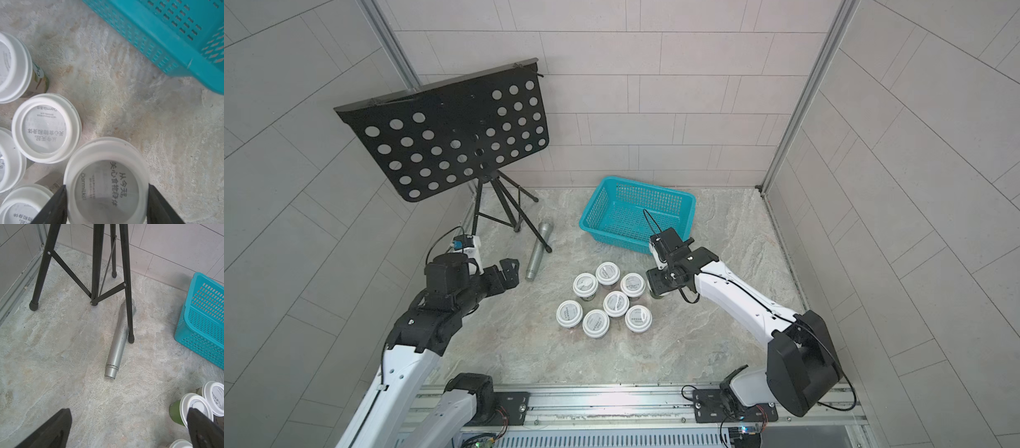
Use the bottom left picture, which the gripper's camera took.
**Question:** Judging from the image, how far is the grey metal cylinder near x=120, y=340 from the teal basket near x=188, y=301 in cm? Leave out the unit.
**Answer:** 21.3

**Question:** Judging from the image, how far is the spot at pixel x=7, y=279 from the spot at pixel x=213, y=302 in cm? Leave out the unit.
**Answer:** 67.6

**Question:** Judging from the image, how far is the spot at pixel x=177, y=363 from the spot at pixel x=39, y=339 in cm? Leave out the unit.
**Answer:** 37.4

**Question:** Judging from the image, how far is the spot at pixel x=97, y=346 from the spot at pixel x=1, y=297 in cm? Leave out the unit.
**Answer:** 30.7

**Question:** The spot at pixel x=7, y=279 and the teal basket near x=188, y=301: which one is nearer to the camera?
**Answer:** teal basket near x=188, y=301

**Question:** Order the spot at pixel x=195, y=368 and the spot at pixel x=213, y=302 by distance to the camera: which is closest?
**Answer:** spot at pixel x=195, y=368

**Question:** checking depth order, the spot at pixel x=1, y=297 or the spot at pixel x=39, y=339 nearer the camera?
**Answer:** spot at pixel x=39, y=339

